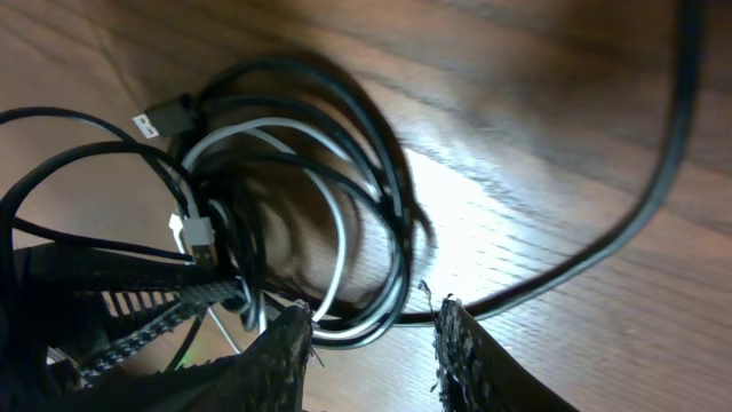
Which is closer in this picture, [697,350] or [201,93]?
[697,350]

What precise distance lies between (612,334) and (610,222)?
47 millimetres

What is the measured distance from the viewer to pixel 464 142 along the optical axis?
0.12 meters

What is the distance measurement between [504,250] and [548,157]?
0.127ft

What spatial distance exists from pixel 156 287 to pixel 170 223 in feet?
0.25

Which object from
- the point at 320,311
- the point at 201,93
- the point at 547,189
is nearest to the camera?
the point at 547,189

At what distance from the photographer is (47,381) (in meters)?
0.14

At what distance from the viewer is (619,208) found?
11.2 cm

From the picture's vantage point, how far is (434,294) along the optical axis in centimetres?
16.3

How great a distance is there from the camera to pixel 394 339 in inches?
7.46

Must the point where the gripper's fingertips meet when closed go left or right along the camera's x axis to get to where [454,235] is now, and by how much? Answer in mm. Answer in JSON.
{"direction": "right", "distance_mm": 36}

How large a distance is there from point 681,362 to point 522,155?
91 millimetres

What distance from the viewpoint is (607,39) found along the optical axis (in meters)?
0.10

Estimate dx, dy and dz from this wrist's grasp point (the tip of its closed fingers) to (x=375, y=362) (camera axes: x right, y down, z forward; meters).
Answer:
(0.008, 0.053, 0.111)

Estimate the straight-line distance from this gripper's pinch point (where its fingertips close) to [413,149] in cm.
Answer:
7.1

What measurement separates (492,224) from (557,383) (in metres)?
0.08

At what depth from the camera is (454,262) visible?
0.492 feet

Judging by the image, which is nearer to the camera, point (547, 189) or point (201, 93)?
point (547, 189)

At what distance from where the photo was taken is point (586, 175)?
0.11m

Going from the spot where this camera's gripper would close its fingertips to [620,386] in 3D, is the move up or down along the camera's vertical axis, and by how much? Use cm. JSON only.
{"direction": "down", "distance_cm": 3.5}

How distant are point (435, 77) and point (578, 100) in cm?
4.2

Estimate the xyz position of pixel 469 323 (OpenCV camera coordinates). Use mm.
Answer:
(23, 26, 80)

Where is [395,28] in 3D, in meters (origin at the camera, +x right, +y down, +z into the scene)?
(0.010, -0.056, 0.118)

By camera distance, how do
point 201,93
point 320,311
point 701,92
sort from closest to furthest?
point 701,92, point 201,93, point 320,311

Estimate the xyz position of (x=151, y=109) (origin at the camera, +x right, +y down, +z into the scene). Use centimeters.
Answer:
(-10.6, -4.8, 18.6)

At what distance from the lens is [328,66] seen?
0.14m

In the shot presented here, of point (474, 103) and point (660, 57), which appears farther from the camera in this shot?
point (474, 103)
